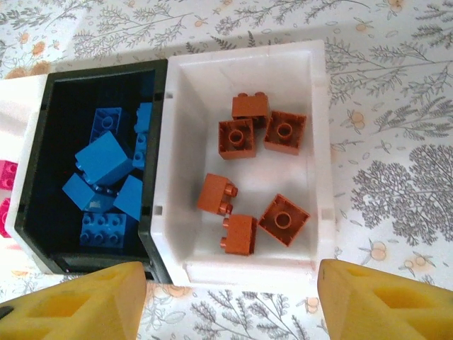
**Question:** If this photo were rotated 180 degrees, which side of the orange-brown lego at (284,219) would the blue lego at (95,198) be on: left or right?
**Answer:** Right

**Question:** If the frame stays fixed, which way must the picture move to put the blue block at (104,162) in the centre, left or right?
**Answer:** Right

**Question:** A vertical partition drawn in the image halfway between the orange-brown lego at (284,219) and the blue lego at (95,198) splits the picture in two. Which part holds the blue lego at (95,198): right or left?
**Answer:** Left

